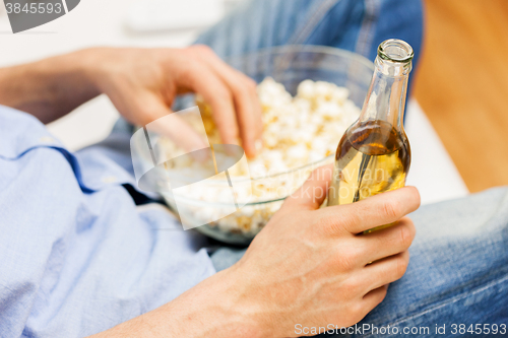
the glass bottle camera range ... 0.367 metres
